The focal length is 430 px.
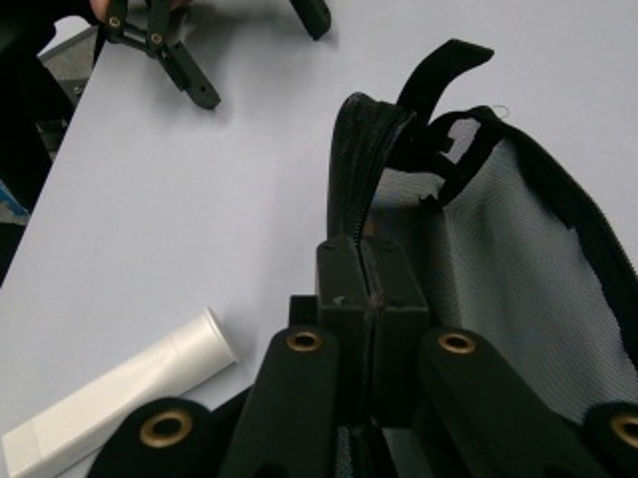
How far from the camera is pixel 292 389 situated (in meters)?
0.060

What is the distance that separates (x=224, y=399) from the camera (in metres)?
0.182

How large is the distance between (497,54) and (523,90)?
38 millimetres

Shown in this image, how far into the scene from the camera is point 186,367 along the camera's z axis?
16.9 cm

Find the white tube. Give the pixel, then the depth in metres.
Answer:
(114,391), 0.165 metres

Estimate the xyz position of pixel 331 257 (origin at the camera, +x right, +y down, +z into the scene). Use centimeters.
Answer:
(0.3, 0.4, 9.8)

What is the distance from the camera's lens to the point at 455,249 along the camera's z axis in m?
0.206

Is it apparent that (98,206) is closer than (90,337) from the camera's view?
No

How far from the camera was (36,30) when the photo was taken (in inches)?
13.42

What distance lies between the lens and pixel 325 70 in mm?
292

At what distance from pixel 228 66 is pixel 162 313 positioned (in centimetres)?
18.5

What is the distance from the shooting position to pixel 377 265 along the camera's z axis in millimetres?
93

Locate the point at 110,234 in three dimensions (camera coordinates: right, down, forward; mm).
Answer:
(-113, -3, 232)

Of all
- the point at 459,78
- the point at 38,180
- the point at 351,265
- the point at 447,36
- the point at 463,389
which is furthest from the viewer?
the point at 38,180

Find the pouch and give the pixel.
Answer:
(519, 249)

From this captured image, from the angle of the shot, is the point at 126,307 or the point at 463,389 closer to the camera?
the point at 463,389

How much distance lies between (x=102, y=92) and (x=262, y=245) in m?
0.178

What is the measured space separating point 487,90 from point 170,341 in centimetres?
23.4

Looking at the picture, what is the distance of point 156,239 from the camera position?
0.228 meters
